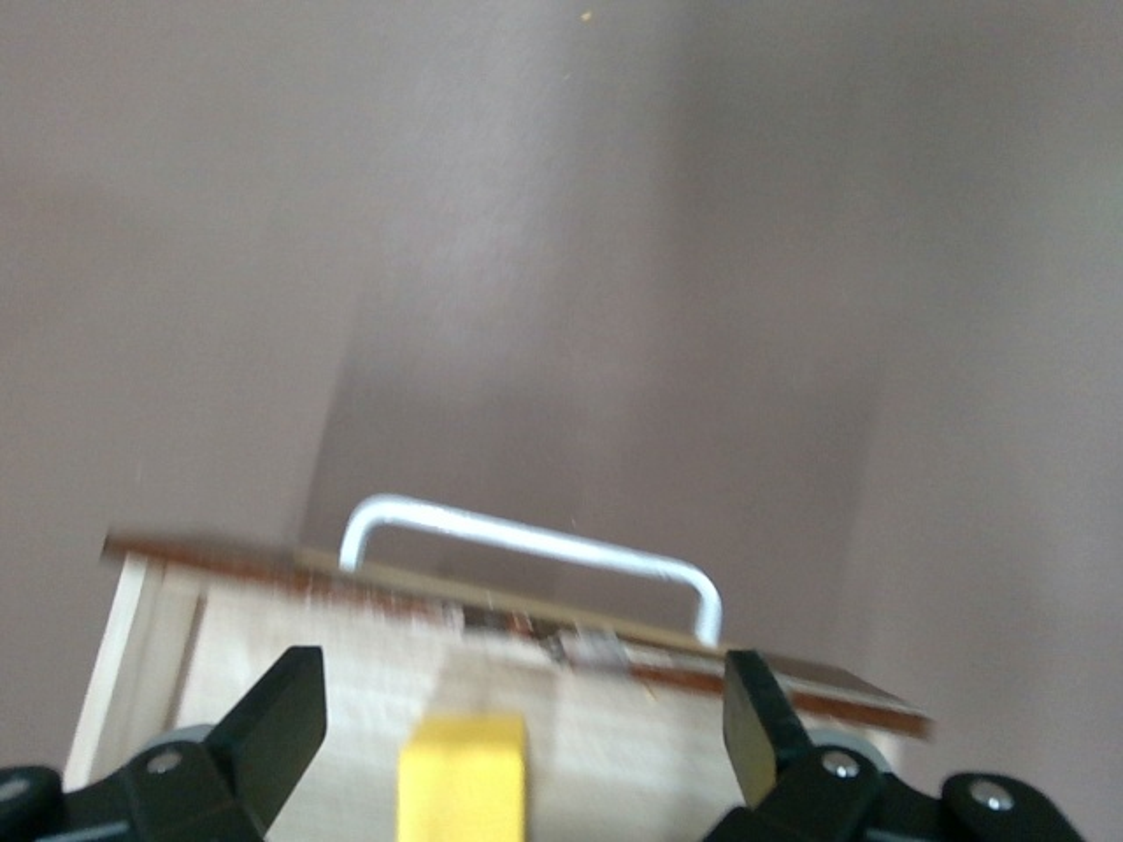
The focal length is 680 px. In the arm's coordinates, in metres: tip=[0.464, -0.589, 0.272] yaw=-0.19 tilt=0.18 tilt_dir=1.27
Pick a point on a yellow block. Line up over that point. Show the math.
Yellow block: at (462, 763)
Where the gripper would land: (545, 559)
Error right in the image ~ -0.035 m
Error up in the image ~ -0.072 m
Image right, in the arm's axes = (cos(yaw), sin(yaw)) = (cos(-0.19), sin(-0.19)) = (0.982, -0.189)
Image up, in the arm's axes = (-sin(yaw), cos(yaw)) = (0.189, 0.982)
Move = error right * image right + error up * image up = -0.035 * (0.982, -0.189) + (-0.072) * (0.189, 0.982) = (-0.048, -0.064) m
Target = tip + move = (0.464, -0.589) + (-0.048, -0.064) = (0.416, -0.653) m
Length of the move = sqrt((-0.048)**2 + (-0.064)**2) = 0.080 m
Lined up before the move (within 0.02 m)? 0.080 >= 0.02, so no
